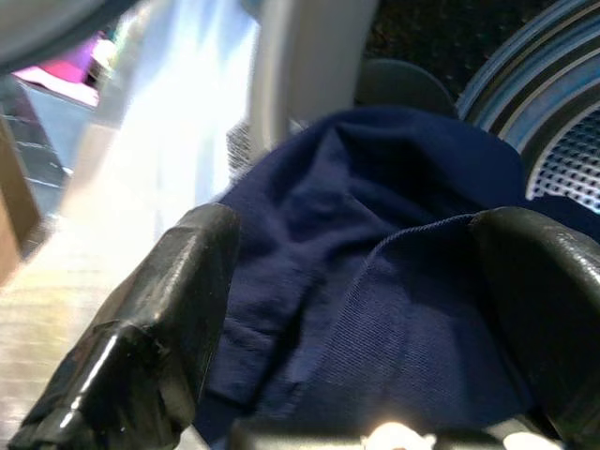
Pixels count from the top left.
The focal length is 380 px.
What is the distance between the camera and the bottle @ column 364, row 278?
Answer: The camera can't see the bottle from here.
